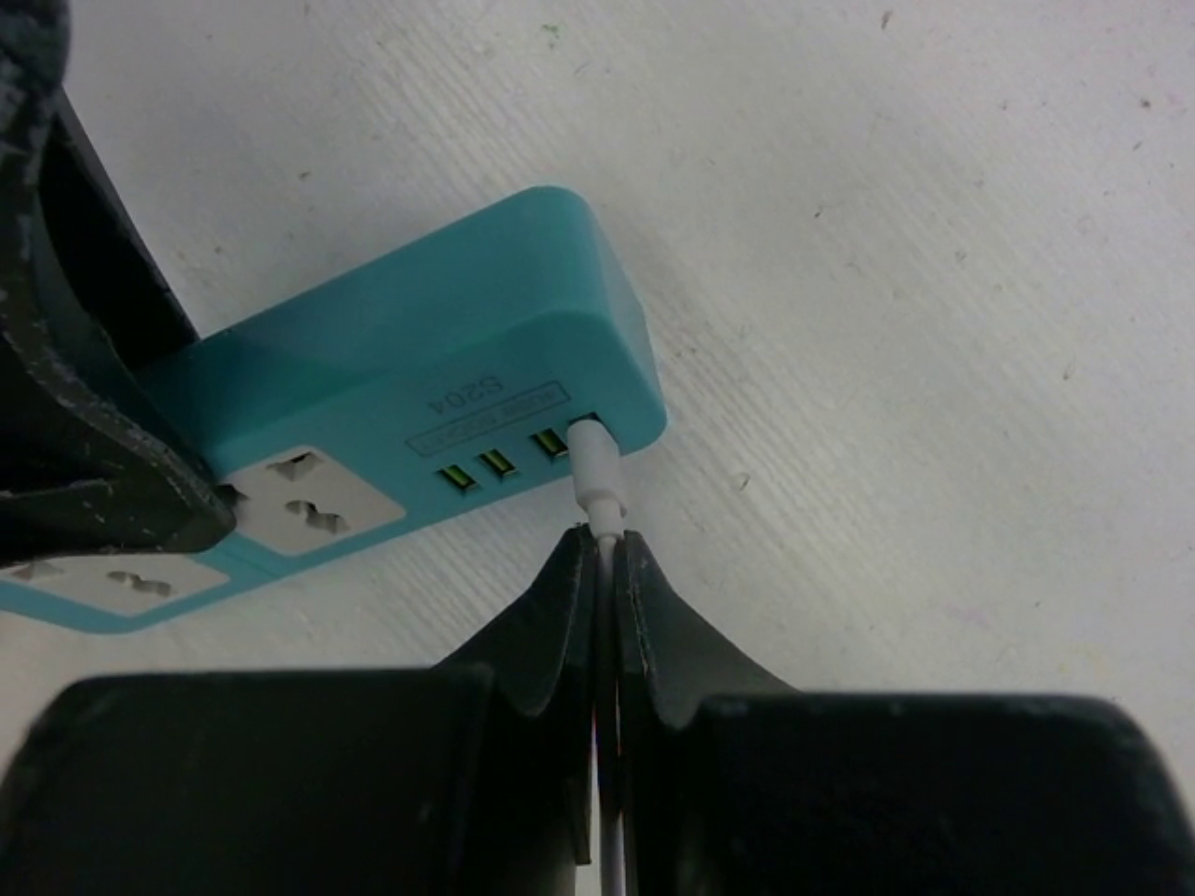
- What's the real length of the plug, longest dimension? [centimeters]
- 2.4cm.
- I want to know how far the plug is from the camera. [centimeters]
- 13.7cm.
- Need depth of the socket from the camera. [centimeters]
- 12.3cm.
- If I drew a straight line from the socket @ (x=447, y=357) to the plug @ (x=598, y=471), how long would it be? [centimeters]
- 3.5cm.
